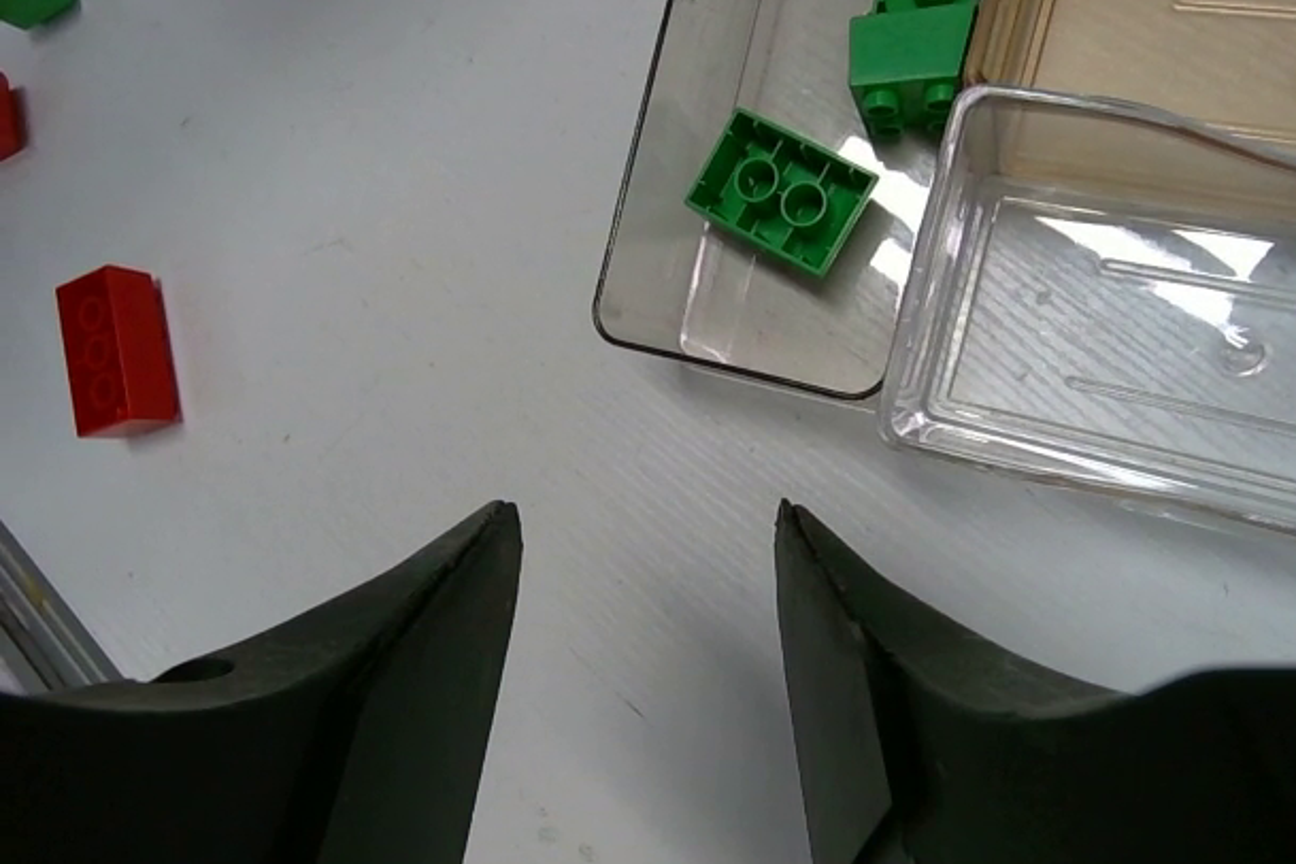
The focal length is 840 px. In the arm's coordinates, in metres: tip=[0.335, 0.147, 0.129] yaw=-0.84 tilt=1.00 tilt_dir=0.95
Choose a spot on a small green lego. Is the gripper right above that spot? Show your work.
Small green lego: pixel (909, 45)
Where the gripper would land: (782, 511)
Gap right in the picture ≈ 0.042 m
Gap up in the picture ≈ 0.122 m
Picture right, in the arm's axes = (cos(yaw), sin(yaw)) = (cos(-0.84), sin(-0.84)) = (0.667, -0.745)
Picture up, in the arm's axes = (-sin(yaw), cos(yaw)) = (0.745, 0.667)
Move = gap right * picture right + gap up * picture up = 0.042 * (0.667, -0.745) + 0.122 * (0.745, 0.667) = (0.119, 0.050) m
Goal = tip + move = (0.335, 0.147) + (0.119, 0.050) = (0.454, 0.197) m
Distance to move = sqrt(0.119^2 + 0.050^2) = 0.129 m
Lined up (within 0.02 m)? 0.129 >= 0.02, so no
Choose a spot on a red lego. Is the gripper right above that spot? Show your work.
Red lego: pixel (115, 339)
Where the gripper would land: (782, 511)
Gap right in the picture ≈ -0.262 m
Gap up in the picture ≈ 0.064 m
Picture right, in the arm's axes = (cos(yaw), sin(yaw)) = (cos(-0.84), sin(-0.84)) = (0.667, -0.745)
Picture up, in the arm's axes = (-sin(yaw), cos(yaw)) = (0.745, 0.667)
Move = gap right * picture right + gap up * picture up = -0.262 * (0.667, -0.745) + 0.064 * (0.745, 0.667) = (-0.127, 0.238) m
Goal = tip + move = (0.335, 0.147) + (-0.127, 0.238) = (0.208, 0.385) m
Distance to move = sqrt((-0.127)^2 + 0.238^2) = 0.270 m
Lined up (within 0.02 m)? 0.270 >= 0.02, so no
